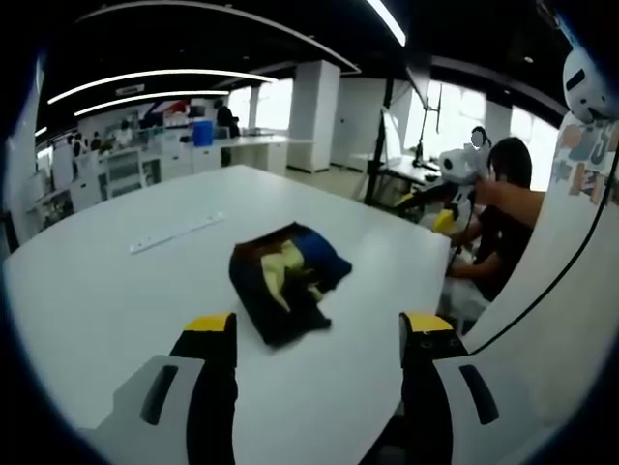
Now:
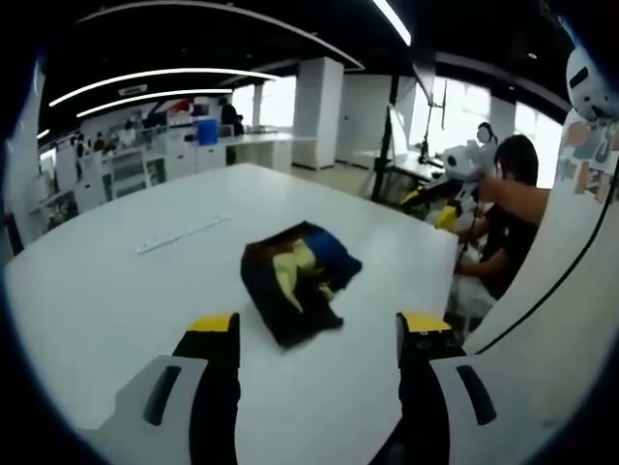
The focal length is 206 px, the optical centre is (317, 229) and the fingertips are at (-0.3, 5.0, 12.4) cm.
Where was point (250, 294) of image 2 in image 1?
[238, 294]
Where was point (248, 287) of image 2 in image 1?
[236, 287]
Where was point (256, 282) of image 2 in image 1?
[244, 282]
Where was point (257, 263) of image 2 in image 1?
[244, 263]
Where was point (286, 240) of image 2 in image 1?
[276, 241]
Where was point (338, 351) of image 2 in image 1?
[327, 351]
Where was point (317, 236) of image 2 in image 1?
[306, 237]
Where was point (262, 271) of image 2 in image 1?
[249, 271]
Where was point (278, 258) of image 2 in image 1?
[266, 258]
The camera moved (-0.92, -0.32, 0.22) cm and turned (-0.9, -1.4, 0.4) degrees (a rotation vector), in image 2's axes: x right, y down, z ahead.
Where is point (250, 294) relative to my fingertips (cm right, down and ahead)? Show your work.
Match in image 1: (238, 294)
Lens distortion: small
Without the rotation = (238, 294) rotated by (0.9, 1.4, -0.4) degrees = (245, 290)
Shift in x = 245 - 250 = -5 px, too small to triangulate
Estimated depth ≈ 26.5 cm
Right of the camera ≈ -9.3 cm
Down from the camera ≈ 9.1 cm
Offset = (right, down, depth) - fingertips = (-9.3, 9.1, 26.5) - (-0.3, 5.0, 12.4) = (-9.0, 4.1, 14.1) cm
Between the fingers? no
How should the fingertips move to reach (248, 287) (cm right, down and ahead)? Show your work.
Match in image 1: (236, 287)
Lens distortion: small
Without the rotation = (236, 287) rotated by (0.9, 1.4, -0.4) degrees = (242, 284)
Shift in x = 242 - 248 = -6 px, too small to triangulate
Estimated depth ≈ 26.6 cm
Right of the camera ≈ -9.6 cm
Down from the camera ≈ 8.0 cm
Offset = (right, down, depth) - fingertips = (-9.6, 8.0, 26.6) - (-0.3, 5.0, 12.4) = (-9.3, 3.0, 14.2) cm
Between the fingers? no
